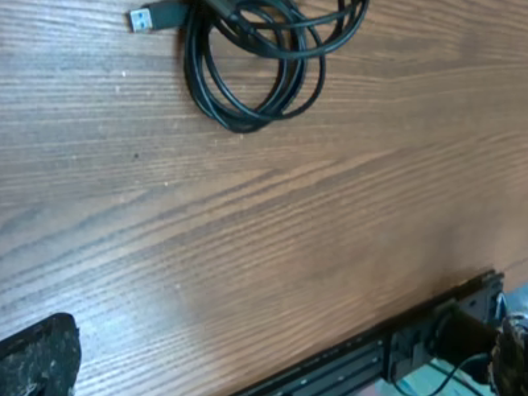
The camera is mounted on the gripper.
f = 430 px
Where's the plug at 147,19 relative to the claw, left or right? left
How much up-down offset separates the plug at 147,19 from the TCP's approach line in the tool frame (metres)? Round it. 0.05 up
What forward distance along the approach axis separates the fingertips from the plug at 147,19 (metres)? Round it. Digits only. 0.22
